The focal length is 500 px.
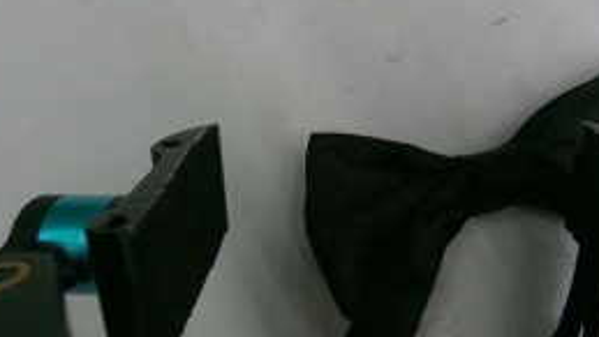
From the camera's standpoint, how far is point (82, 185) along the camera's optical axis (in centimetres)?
14.5

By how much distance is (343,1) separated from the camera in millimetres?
146

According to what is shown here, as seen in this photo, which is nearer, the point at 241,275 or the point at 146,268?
the point at 146,268

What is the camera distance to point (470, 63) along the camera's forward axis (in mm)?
138

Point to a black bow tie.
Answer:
(398, 206)

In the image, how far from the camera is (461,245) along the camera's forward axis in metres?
0.130

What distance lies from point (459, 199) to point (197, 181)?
6.2cm

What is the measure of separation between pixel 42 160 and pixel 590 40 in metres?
0.160

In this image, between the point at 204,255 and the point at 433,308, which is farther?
the point at 433,308

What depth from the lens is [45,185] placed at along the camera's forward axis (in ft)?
0.480

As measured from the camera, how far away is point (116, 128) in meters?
0.147

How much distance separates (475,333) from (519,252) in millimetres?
24

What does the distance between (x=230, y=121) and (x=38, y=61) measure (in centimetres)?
6.2

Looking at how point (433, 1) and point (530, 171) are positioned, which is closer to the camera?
point (530, 171)

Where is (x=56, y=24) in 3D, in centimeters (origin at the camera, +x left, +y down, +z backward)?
(7.3, -4.4, -15.6)

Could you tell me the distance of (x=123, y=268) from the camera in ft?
0.219

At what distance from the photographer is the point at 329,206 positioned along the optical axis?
4.78 inches

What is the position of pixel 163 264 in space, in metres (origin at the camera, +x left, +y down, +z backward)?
(0.019, 0.014, -0.076)
